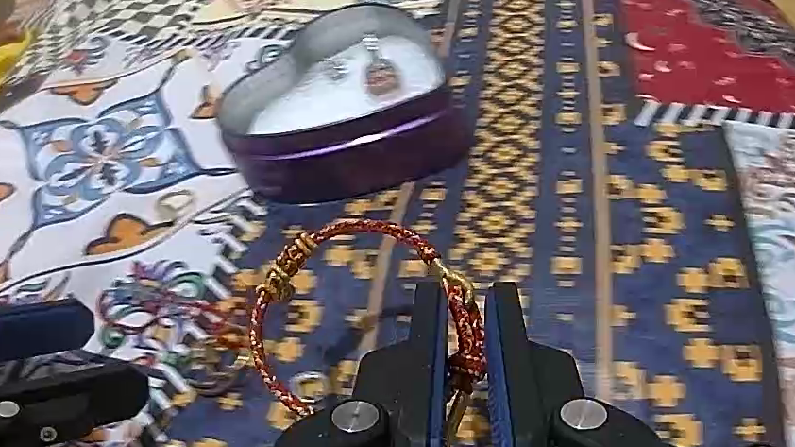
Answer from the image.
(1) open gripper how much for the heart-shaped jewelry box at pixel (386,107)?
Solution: 8.9 cm.
